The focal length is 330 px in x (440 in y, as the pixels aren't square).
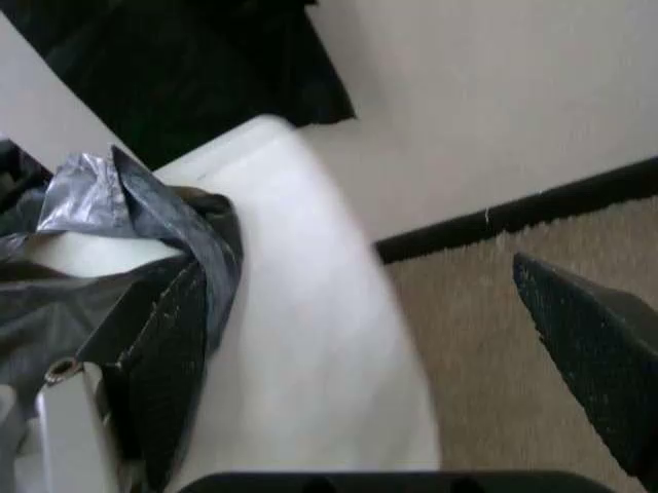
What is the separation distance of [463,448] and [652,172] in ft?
1.204

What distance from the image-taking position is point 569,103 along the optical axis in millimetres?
383

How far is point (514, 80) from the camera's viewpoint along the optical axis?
379 mm

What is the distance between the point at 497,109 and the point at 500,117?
0.45 inches

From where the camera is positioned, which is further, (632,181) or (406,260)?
(406,260)

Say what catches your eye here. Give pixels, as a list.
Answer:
- white trash bin (307, 349)

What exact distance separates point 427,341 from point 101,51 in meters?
0.558

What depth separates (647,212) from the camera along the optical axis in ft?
1.473

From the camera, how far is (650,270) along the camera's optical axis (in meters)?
0.423

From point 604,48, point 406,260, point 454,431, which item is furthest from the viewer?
point 406,260

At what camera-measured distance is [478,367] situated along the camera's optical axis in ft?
1.655

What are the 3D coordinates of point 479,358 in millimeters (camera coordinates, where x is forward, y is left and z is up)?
(509, -239, -129)

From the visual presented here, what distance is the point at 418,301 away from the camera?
61.4cm

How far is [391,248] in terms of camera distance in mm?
656

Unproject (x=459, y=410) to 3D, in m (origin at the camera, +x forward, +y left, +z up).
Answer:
(0.496, -0.202, -0.183)

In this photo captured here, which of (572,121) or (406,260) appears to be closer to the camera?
(572,121)

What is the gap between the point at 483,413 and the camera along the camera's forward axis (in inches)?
18.64

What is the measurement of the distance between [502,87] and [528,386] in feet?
0.987
